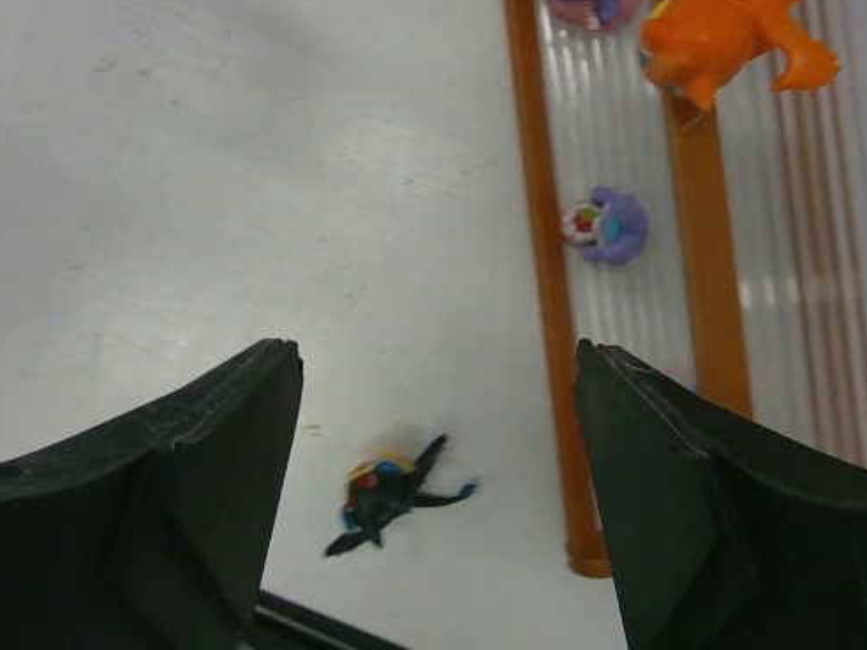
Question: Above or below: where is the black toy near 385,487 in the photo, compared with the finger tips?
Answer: below

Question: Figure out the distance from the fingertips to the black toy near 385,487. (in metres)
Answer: 0.28 m

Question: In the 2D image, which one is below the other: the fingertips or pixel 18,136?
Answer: the fingertips

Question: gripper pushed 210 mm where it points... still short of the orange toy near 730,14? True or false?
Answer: false

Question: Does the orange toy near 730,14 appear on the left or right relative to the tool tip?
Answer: right

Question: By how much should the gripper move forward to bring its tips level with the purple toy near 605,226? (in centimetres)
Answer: 17 cm

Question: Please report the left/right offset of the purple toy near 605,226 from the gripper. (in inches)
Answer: right 4 in

